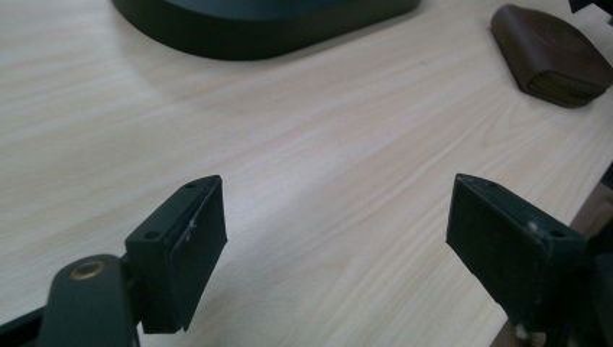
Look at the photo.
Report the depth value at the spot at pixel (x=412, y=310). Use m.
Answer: 0.15 metres
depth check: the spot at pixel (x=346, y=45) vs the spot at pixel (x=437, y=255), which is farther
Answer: The spot at pixel (x=346, y=45)
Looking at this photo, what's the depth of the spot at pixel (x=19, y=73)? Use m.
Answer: 0.16 metres
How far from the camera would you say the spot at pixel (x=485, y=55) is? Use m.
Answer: 0.28 metres
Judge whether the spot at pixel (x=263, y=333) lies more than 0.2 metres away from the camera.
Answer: No
